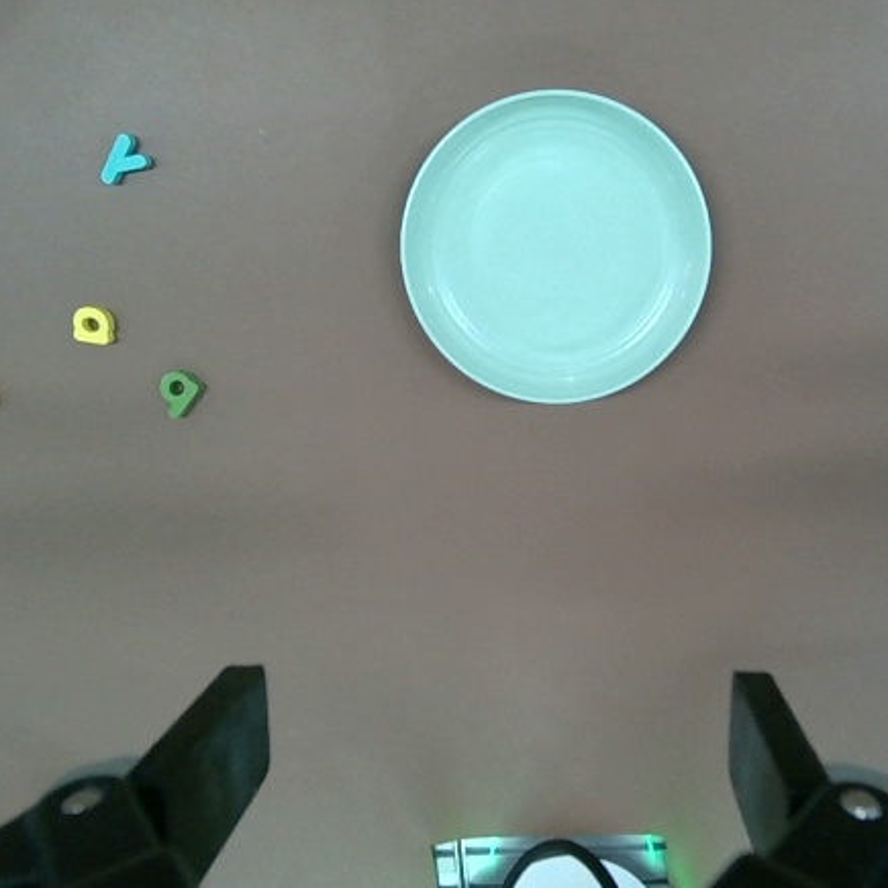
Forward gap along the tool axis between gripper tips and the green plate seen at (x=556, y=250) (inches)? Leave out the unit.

14.9

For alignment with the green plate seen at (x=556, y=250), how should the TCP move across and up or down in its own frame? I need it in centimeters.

1.3 right and 11.7 up

